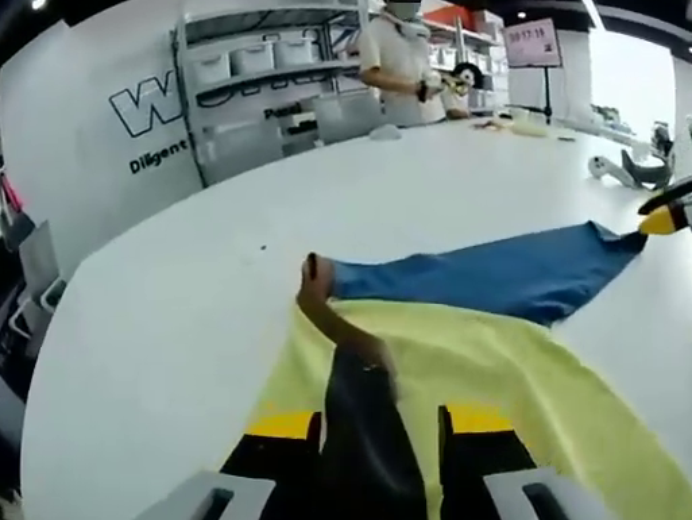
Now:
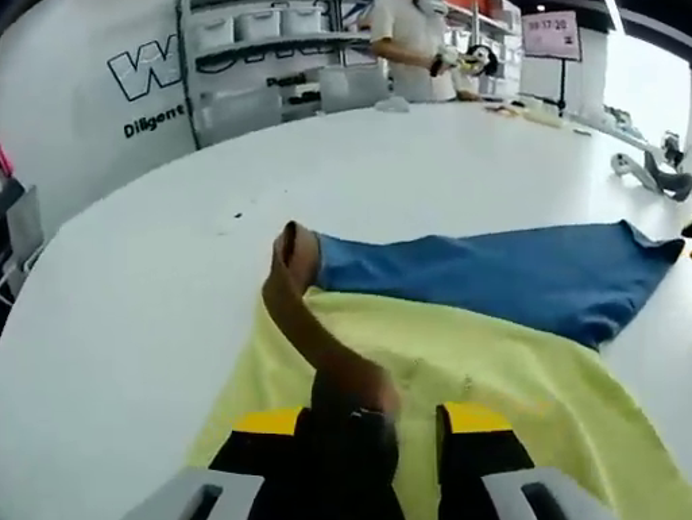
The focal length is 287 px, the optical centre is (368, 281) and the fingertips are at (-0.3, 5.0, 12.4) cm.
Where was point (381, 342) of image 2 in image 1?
[381, 331]
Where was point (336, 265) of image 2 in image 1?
[346, 281]
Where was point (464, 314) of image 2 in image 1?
[442, 308]
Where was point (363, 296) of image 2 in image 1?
[367, 301]
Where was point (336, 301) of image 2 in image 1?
[349, 306]
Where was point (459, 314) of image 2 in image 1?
[438, 308]
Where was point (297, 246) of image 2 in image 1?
[318, 271]
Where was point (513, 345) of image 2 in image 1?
[477, 327]
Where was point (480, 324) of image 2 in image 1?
[454, 314]
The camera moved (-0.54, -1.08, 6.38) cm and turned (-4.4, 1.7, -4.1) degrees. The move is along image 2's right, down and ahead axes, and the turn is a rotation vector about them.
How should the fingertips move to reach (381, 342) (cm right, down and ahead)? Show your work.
Match in image 1: (381, 331)
Lens distortion: small
Without the rotation = (381, 331) rotated by (4.4, -1.7, 4.1) degrees = (370, 309)
Disparity in y = 309 − 342 = -33 px
Pixels from centre = 309 − 281 = 28 px
Depth = (focal length × move down − pixels from centre × move ahead) / disparity = (287 × (-1.08) − 28 × 6.38) / (-33) = (-309.96 − 178.64) / (-33) = -488.6 / (-33) = 14.8 cm
Right of the camera = (x − centre x) × depth / focal length = (381 − 368) × 14.8 / 287 = 0.7 cm
Down from the camera = (y − centre y) × depth / focal length = (342 − 281) × 14.8 / 287 = 3.1 cm
Offset = (right, down, depth) − fingertips = (0.7, 3.1, 14.8) − (-0.3, 5.0, 12.4) = (1.0, -1.9, 2.4) cm
Between the fingers? no
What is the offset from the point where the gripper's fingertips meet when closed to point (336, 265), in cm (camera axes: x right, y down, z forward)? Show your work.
Match in image 1: (346, 281)
Lens distortion: small
Without the rotation = (346, 281) rotated by (4.4, -1.7, 4.1) degrees = (338, 257)
Disparity in y = 257 − 265 = -8 px, too small to triangulate
Estimated depth ≈ 18.6 cm
Right of the camera = (x − centre x) × depth / focal length = (336 − 368) × 18.6 / 287 = -2.1 cm
Down from the camera = (y − centre y) × depth / focal length = (265 − 281) × 18.6 / 287 = -1.0 cm
Offset = (right, down, depth) − fingertips = (-2.1, -1.0, 18.6) − (-0.3, 5.0, 12.4) = (-1.8, -6.0, 6.2) cm
Between the fingers? no
